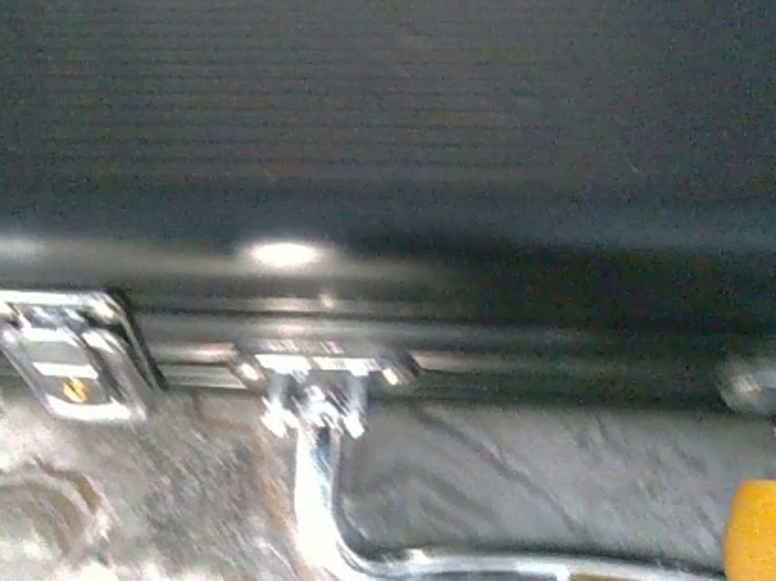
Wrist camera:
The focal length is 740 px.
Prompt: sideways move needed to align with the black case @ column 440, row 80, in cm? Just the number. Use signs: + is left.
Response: -1.8

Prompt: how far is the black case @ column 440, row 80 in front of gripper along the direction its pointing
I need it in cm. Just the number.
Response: 7.8

